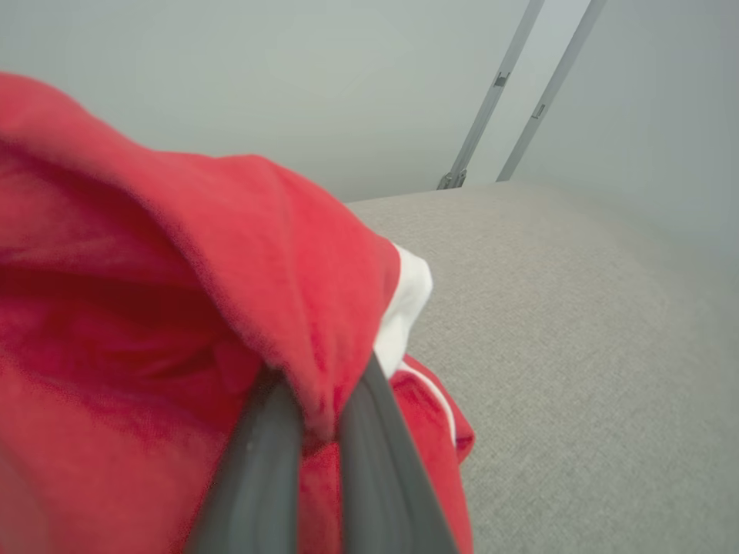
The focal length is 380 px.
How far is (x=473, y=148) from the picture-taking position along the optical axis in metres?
1.119

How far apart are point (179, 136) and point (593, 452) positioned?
0.623m

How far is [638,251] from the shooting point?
1.885ft

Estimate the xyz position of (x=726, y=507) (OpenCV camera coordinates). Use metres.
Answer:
(0.234, 0.151, 0.257)

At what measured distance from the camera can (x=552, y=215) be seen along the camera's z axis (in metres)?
0.602

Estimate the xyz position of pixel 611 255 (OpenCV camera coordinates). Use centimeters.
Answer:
(32.0, -2.9, 53.4)

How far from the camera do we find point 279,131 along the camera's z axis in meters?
0.667

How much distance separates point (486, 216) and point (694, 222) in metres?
0.515

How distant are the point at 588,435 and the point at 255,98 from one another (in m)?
0.617

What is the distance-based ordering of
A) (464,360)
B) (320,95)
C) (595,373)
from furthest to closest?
(320,95), (595,373), (464,360)

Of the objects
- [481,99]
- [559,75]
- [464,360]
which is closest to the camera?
[464,360]

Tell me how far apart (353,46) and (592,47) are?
539 mm

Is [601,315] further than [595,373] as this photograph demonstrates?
Yes

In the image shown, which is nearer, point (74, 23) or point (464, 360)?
point (464, 360)

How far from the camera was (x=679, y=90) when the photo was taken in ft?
2.426

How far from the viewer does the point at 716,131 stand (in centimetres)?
71.4

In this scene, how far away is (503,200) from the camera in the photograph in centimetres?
60.8

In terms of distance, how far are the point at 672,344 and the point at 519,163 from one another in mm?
745

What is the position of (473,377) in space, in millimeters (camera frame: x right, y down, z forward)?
(73, 72, 278)

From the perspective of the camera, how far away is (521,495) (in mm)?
219

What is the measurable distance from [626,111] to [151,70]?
0.894 metres

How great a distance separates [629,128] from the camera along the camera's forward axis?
818 mm

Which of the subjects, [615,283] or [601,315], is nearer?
[601,315]
